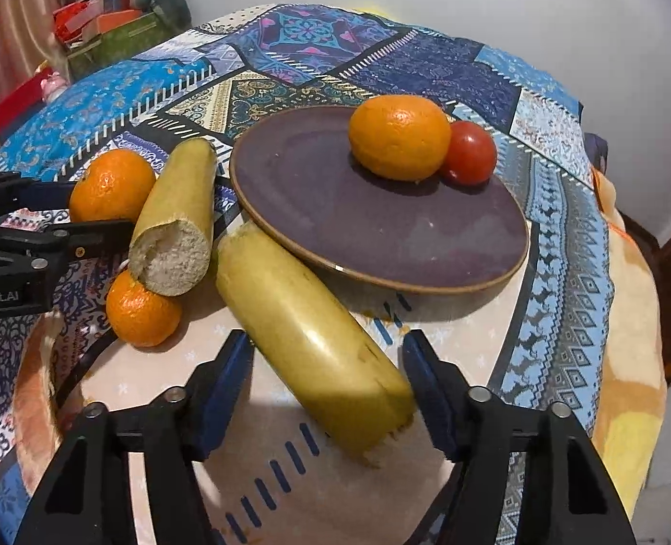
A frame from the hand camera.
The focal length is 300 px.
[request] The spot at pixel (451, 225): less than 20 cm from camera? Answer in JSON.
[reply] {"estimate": true}
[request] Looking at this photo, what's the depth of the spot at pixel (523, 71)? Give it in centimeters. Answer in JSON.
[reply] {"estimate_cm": 31.3}
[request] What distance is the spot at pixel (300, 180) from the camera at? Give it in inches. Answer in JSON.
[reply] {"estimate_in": 6.8}
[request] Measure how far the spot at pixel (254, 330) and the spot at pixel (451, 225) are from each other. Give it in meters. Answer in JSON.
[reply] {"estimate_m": 0.127}
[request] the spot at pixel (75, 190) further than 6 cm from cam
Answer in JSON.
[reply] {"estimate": true}
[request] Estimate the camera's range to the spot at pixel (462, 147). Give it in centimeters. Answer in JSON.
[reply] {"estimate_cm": 17.3}
